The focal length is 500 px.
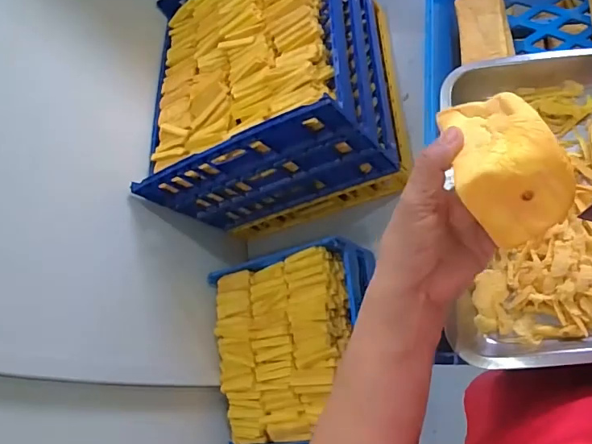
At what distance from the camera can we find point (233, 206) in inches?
60.45

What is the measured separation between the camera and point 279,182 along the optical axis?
4.702 feet

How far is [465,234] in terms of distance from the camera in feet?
1.155

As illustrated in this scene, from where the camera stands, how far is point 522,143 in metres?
0.266

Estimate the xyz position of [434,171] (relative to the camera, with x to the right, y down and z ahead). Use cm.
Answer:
(8.9, -3.3, 31.1)

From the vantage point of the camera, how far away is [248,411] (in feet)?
4.486

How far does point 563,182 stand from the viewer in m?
0.265

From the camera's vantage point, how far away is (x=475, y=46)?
0.512m

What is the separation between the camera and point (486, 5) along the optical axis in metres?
0.525

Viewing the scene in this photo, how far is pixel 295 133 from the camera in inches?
46.48
